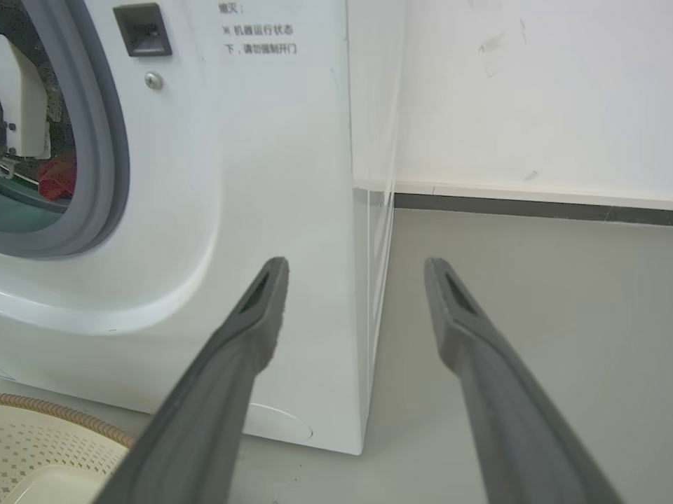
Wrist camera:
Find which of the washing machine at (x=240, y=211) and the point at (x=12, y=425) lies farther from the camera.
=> The point at (x=12, y=425) is farther.
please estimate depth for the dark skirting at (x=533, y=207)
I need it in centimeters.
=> Depth: 78.2 cm.
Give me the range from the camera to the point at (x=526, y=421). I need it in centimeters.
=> Roughly 6.1 cm.
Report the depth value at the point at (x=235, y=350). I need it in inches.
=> I'd say 3.1 in.
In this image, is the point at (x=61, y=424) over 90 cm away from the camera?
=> no
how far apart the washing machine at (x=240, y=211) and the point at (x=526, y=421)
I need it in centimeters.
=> Close to 17.0 cm.
